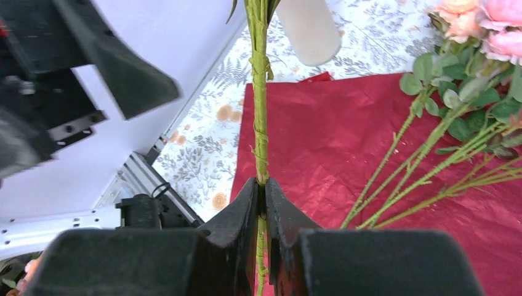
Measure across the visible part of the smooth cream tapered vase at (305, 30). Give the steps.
Physical size ≈ 9.0 cm
Edge pixels: (288, 38), (332, 18)
Size in pixels = √((332 − 288)² + (38 − 18)²) = 48 px
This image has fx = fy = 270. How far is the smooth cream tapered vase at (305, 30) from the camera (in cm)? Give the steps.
Distance from the camera = focal length × physical size / size in pixels = 270 × 9.0 / 48 = 50.6 cm
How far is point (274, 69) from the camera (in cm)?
63.3
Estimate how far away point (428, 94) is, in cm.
42.5
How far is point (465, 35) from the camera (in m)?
0.408
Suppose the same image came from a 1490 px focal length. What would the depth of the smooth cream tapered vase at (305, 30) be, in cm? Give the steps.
Distance from the camera = focal length × physical size / size in pixels = 1490 × 9.0 / 48 = 279.4 cm
